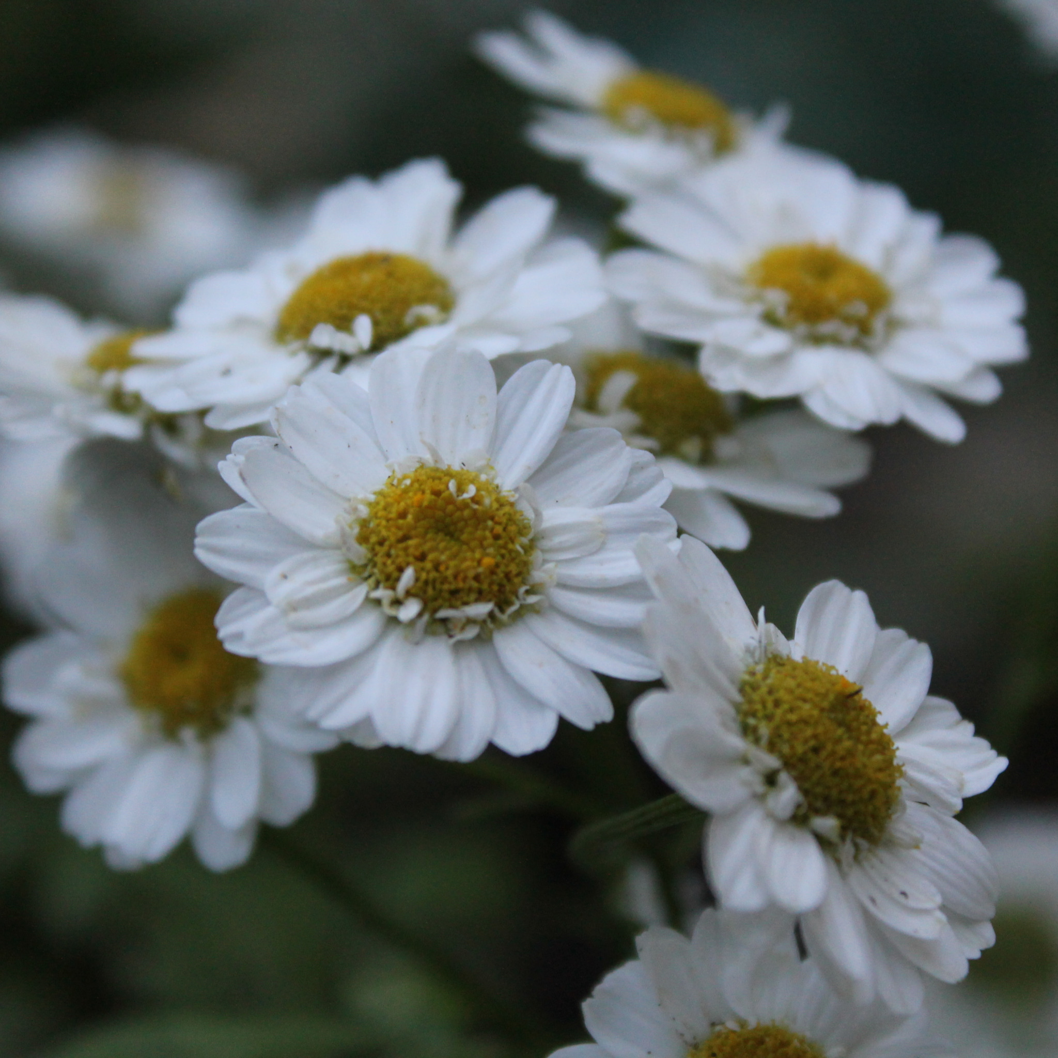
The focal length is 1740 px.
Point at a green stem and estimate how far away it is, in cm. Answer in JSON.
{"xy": [400, 935], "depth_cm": 9.2}
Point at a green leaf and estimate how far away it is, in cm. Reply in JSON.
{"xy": [629, 828], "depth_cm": 7.3}
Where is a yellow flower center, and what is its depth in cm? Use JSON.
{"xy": [824, 743], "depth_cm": 6.8}
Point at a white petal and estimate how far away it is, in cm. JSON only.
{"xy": [530, 420], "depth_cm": 7.4}
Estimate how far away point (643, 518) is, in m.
0.071
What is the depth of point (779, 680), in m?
0.069
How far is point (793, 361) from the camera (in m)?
0.085
